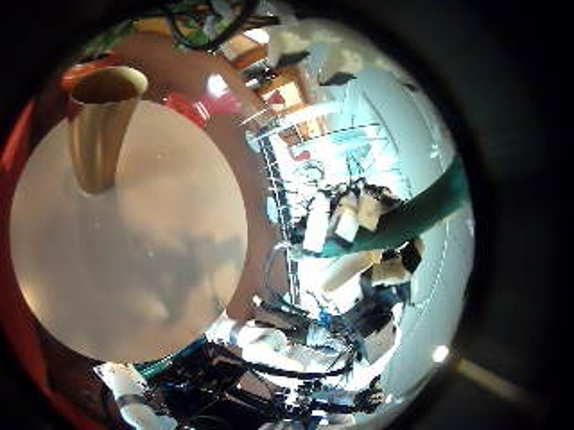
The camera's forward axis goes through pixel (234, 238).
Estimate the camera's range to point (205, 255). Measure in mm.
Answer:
467 mm
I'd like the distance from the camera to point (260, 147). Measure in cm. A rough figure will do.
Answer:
300 cm
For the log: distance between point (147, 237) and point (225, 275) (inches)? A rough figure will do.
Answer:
12 in
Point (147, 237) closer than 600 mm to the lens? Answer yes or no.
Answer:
Yes
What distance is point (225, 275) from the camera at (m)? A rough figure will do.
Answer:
0.52 m
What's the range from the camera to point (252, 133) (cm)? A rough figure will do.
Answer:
275 cm
